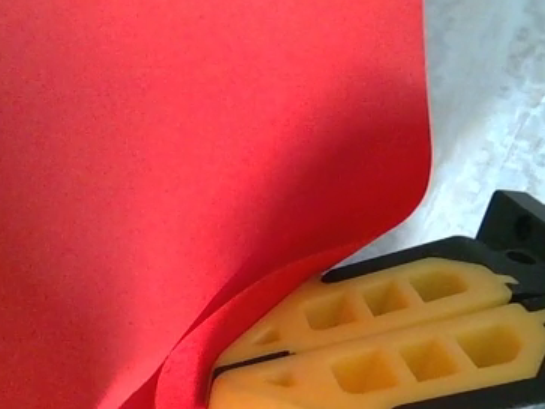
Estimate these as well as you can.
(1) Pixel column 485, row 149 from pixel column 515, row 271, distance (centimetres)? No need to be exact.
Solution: Looks like 13 cm.
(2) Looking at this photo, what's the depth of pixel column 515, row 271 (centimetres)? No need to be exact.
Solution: Its depth is about 14 cm.
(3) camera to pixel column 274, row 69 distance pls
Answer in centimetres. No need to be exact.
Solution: Maybe 11 cm.
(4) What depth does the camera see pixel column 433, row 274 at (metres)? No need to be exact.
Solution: Looks like 0.14 m.
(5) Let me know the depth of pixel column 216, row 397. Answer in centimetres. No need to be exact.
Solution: About 12 cm.
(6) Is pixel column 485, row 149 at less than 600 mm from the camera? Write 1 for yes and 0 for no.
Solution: 1
